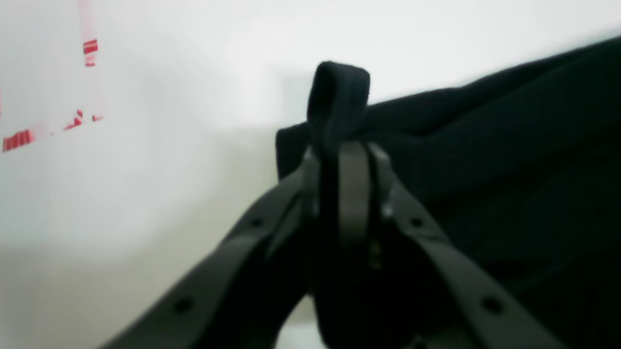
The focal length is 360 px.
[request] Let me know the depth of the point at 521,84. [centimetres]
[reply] Maybe 12.3 cm.
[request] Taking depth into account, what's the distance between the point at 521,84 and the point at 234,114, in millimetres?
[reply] 117 mm
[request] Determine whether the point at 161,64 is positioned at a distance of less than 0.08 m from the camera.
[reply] nope
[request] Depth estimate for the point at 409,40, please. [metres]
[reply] 0.139 m, roughly.
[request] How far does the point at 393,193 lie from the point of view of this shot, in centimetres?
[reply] Looks like 9.4 cm.
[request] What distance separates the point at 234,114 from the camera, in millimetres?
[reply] The point at 234,114 sits about 165 mm away.
